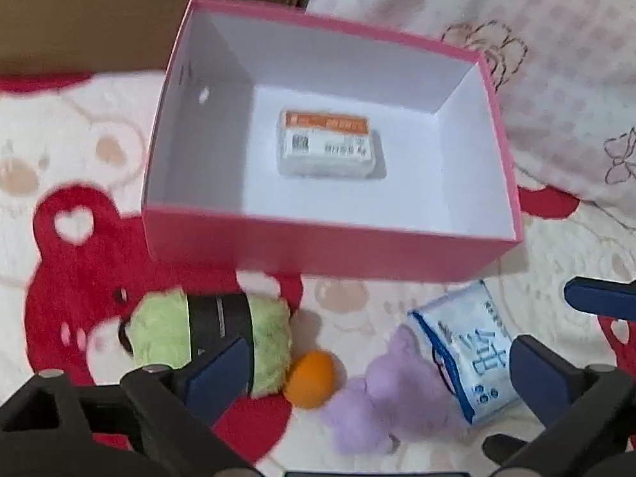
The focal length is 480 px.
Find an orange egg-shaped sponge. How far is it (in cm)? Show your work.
Pixel: (311, 379)
Edges: (288, 400), (335, 359)
Size in pixels = √((335 − 288)² + (400 − 359)²) = 62 px
Real size ≈ 4.8 cm
Depth = focal length × real size ÷ size in pixels = 480 × 4.8 ÷ 62 = 37.2 cm
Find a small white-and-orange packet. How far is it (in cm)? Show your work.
Pixel: (332, 144)
Edges: (280, 142), (376, 149)
Size in pixels = √((376 − 280)² + (149 − 142)²) = 96 px
Real size ≈ 9.0 cm
Depth = focal length × real size ÷ size in pixels = 480 × 9.0 ÷ 96 = 45.0 cm
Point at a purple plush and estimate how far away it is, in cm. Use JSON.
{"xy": [387, 404], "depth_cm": 35.0}
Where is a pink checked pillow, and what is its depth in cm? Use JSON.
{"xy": [561, 26], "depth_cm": 43.8}
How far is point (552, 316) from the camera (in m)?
0.480
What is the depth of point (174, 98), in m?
0.375
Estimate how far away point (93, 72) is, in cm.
40.9
